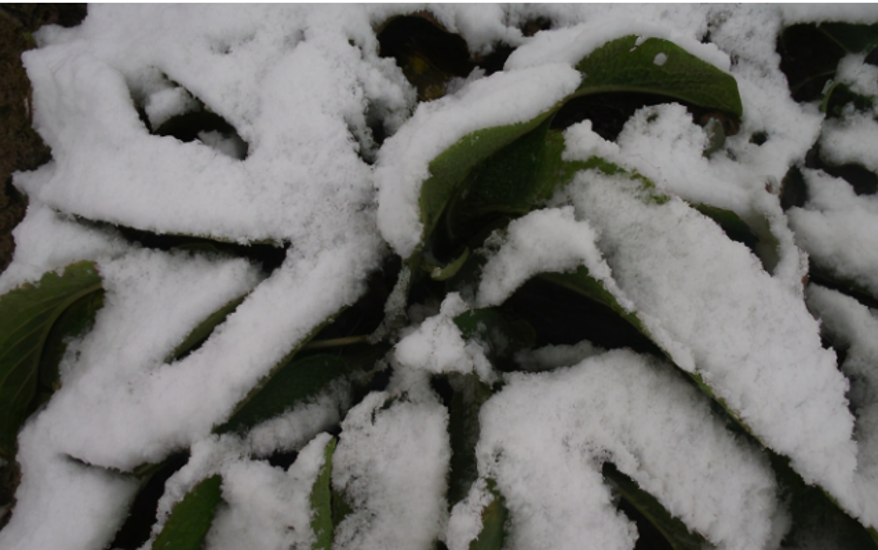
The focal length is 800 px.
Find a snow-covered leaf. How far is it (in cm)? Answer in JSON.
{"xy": [658, 73], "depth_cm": 29.8}
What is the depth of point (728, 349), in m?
0.256
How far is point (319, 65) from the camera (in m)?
0.312
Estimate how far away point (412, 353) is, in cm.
26.0
